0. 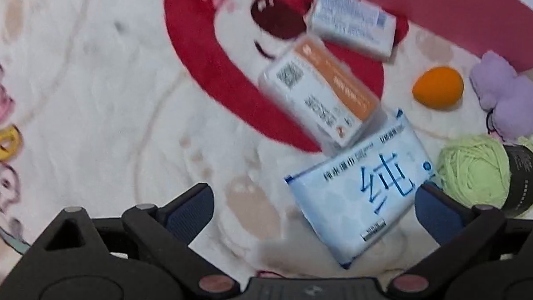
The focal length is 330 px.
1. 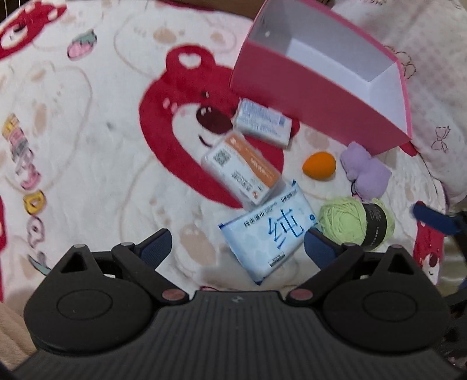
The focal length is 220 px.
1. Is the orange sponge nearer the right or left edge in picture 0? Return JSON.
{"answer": "right"}
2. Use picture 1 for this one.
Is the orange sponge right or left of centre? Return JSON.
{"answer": "right"}
